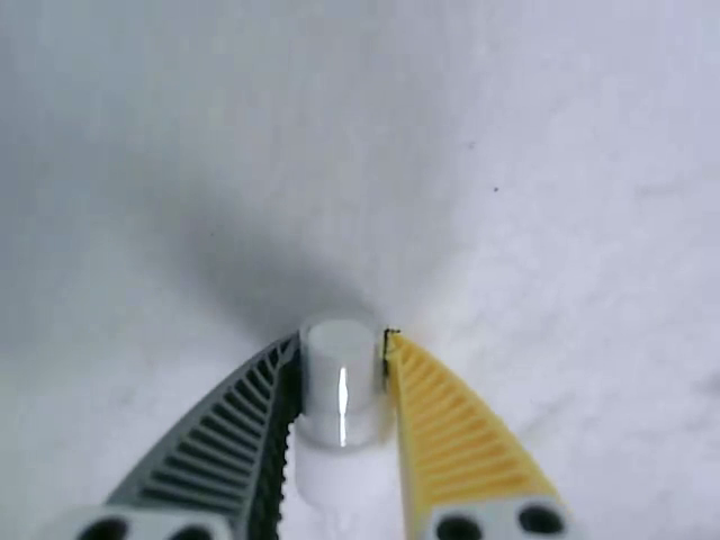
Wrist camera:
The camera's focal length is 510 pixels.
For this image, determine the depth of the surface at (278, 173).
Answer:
about 11.7 centimeters
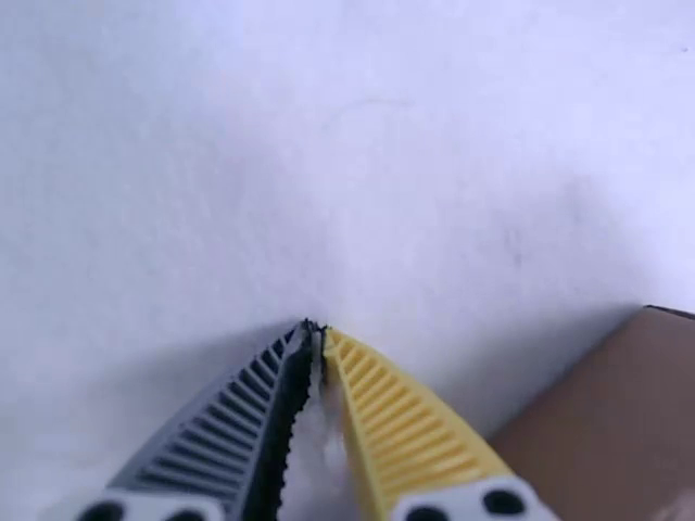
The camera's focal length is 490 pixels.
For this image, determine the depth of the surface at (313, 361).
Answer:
about 13.6 centimeters
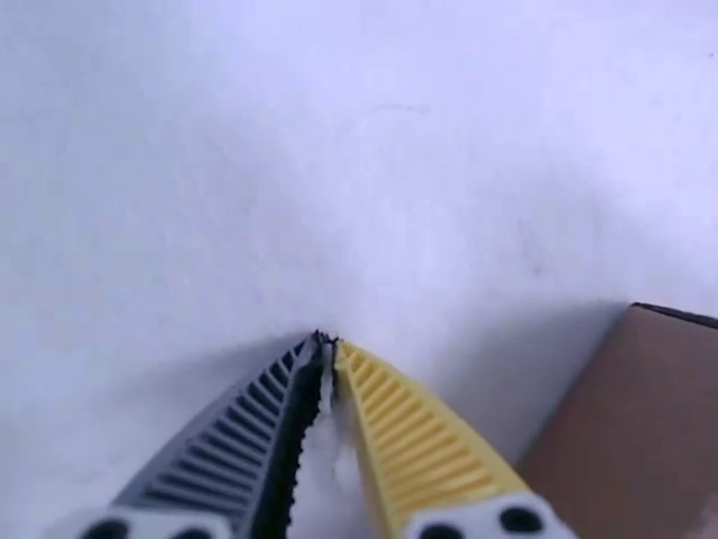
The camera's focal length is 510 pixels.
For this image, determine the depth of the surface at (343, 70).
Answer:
about 13.2 centimeters
